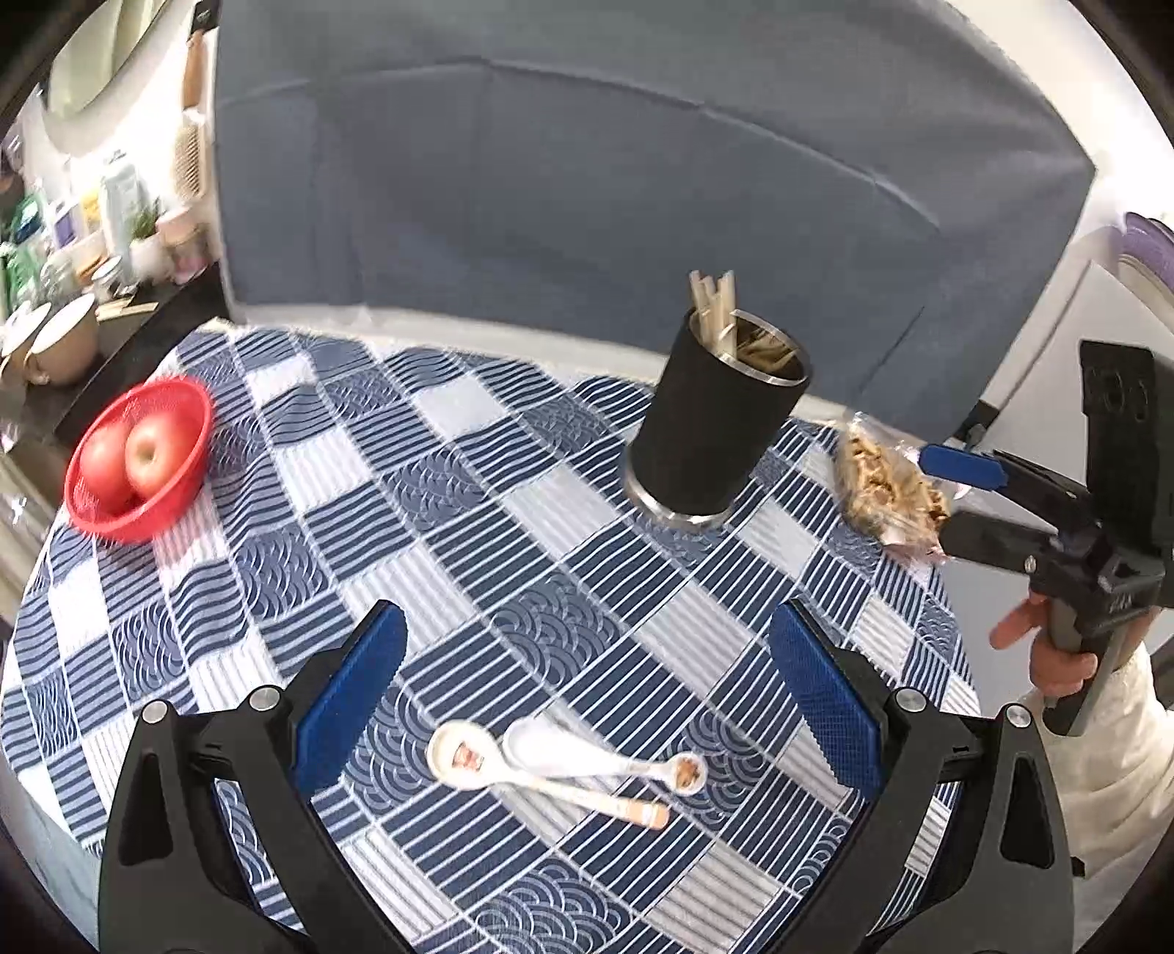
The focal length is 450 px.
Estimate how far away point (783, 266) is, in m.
0.44
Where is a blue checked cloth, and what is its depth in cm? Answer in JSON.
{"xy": [450, 485], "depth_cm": 36.3}
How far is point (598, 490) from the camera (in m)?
0.39
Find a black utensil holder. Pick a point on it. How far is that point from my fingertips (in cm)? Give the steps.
Where the fingertips would meet: at (584, 595), depth ≈ 13.1 cm
Black utensil holder: at (715, 412), depth ≈ 30.4 cm
Forward = object depth - fingertip depth = 30.4 - 13.1 = 17.3 cm
Right of the fingertips ≈ 9.1 cm
Down from the fingertips ≈ -8.0 cm
Distance = sqrt(forward^2 + right^2 + down^2) = sqrt(17.3^2 + 9.1^2 + (-8.0)^2) = 21.1 cm
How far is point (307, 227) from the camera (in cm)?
40.9
